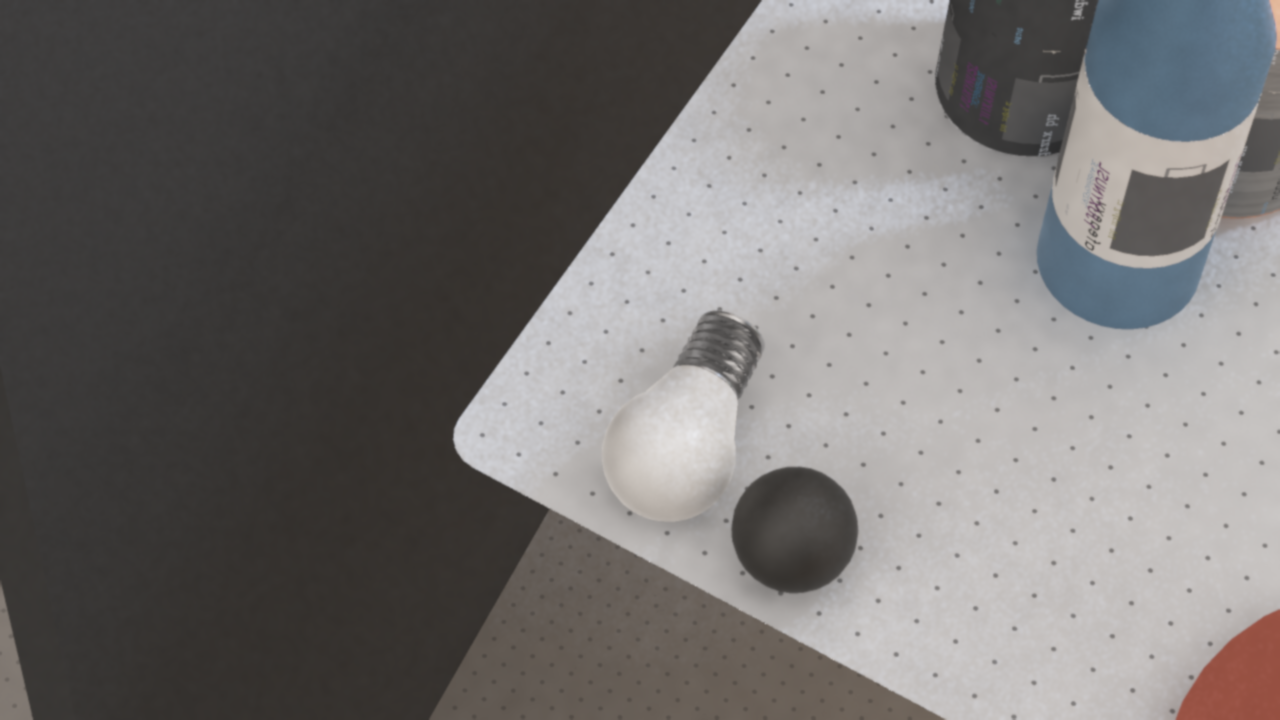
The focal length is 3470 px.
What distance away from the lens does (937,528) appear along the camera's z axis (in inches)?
47.10

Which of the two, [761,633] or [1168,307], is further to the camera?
[761,633]

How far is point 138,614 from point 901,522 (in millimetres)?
294

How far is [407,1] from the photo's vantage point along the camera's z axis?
1296mm

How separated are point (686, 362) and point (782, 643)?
0.683 metres

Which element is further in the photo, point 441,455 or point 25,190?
point 441,455

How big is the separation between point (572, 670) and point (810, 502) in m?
0.707

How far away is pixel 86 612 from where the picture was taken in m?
1.233

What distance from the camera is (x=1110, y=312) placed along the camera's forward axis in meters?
1.235

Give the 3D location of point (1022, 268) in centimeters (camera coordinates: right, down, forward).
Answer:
(13.8, -3.3, 125.5)

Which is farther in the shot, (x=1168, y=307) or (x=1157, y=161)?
(x=1168, y=307)

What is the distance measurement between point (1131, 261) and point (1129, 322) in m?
0.039

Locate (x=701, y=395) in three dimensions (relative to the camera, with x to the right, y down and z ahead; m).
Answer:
(0.021, 0.012, 1.174)

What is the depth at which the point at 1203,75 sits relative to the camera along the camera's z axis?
112.0 cm

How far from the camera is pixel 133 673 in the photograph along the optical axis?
1.313 metres

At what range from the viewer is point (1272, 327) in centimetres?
124.6

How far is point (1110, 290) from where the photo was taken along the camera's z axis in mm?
1224
